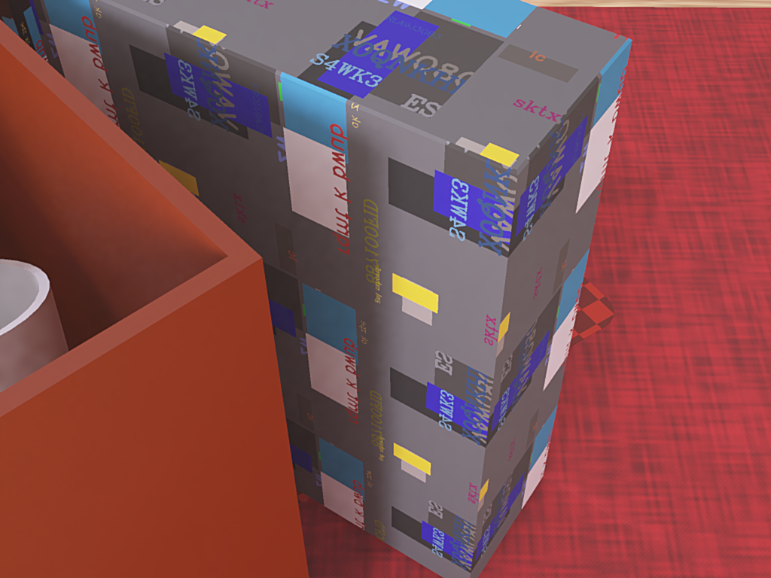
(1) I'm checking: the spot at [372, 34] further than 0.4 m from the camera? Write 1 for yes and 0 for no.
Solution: 0
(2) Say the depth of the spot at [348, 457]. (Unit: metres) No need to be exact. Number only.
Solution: 0.38
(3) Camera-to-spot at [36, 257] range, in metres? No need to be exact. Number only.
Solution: 0.38
